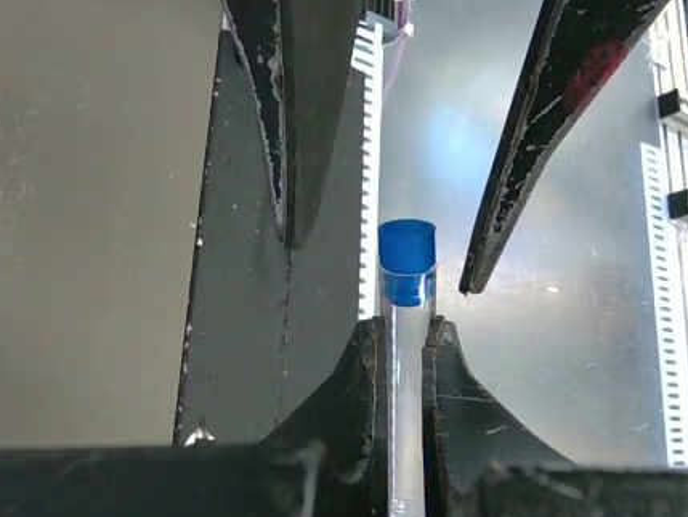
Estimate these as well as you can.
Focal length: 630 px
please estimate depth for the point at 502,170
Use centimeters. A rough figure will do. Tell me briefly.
About 11cm.
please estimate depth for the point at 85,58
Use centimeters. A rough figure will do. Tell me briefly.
About 39cm.
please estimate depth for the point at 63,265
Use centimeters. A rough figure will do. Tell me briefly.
About 36cm.
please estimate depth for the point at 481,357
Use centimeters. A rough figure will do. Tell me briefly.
About 49cm.
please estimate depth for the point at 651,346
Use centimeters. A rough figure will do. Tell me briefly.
About 60cm.
